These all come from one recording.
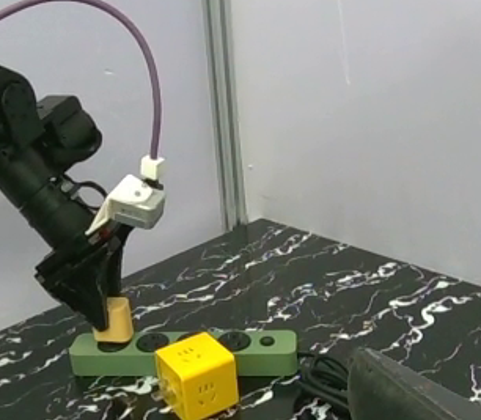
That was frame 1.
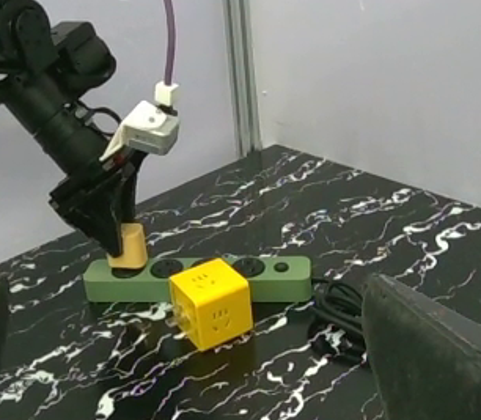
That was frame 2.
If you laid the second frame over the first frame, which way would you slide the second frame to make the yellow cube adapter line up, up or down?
Down.
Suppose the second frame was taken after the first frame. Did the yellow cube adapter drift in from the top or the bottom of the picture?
The bottom.
